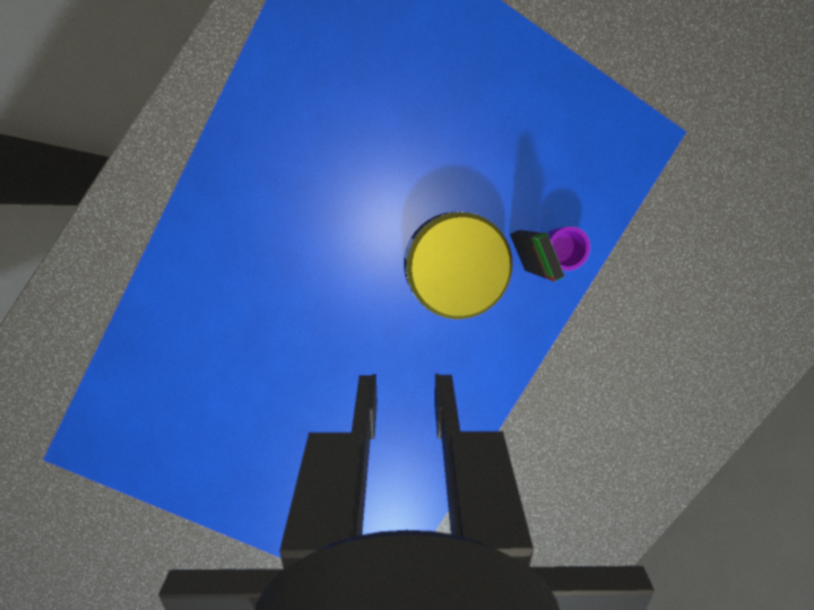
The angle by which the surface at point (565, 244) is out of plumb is 89 deg.
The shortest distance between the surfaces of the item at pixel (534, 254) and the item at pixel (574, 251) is 7 mm.
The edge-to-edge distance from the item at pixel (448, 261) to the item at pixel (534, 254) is 11 mm.
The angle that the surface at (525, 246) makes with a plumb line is 0 deg.
